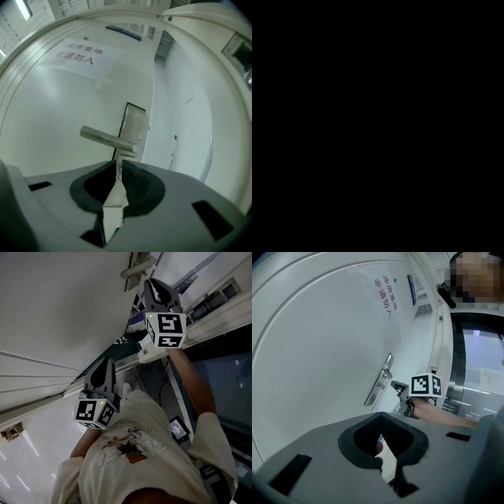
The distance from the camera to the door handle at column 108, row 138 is 13.7 centimeters.
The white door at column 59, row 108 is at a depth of 16.0 centimeters.
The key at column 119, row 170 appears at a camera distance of 19.1 centimeters.
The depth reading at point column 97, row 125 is 19.7 centimeters.
